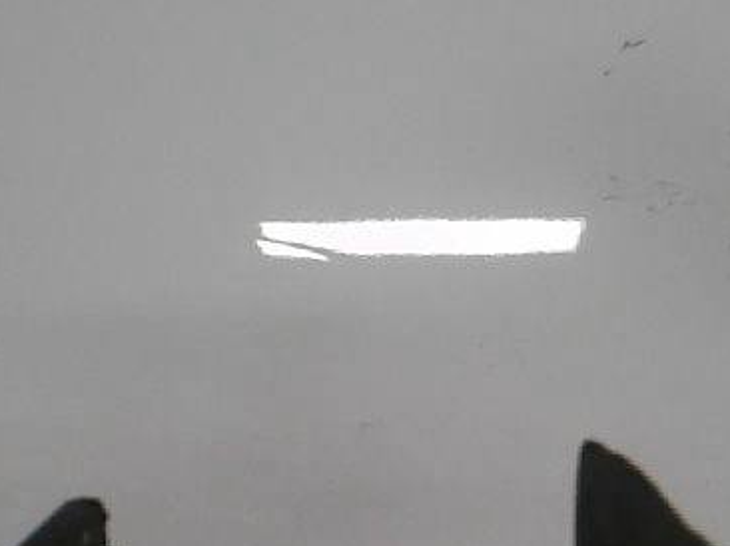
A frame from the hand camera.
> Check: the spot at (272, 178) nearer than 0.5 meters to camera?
Yes
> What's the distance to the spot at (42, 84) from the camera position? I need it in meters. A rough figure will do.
0.38
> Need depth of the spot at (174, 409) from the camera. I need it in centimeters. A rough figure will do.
38
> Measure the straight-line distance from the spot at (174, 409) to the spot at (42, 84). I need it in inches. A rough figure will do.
5
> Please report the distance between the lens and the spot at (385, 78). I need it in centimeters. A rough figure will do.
38
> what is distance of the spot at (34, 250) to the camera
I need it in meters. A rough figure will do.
0.38
